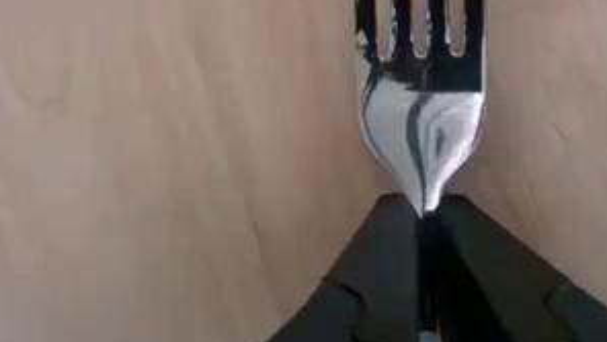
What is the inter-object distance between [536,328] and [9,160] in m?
0.10

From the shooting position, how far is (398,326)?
0.218ft

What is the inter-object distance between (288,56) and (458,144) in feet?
0.11

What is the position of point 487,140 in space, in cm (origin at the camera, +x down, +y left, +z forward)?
(-0.5, -3.1, 11.0)

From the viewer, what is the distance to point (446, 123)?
0.10 metres

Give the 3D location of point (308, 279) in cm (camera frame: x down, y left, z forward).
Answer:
(1.9, -0.1, 11.6)

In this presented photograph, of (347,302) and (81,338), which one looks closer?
(347,302)

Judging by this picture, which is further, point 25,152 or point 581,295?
point 25,152

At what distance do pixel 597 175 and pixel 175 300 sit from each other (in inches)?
2.98

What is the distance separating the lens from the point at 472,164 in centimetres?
11.1

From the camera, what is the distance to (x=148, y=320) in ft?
0.40

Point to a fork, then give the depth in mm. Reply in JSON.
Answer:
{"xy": [425, 123], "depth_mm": 105}

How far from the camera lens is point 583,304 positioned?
0.227ft

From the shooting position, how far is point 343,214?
0.376 ft

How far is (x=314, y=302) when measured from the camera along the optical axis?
2.88 inches

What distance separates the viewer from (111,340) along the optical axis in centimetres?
12.3

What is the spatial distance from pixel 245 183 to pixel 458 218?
1.55 inches
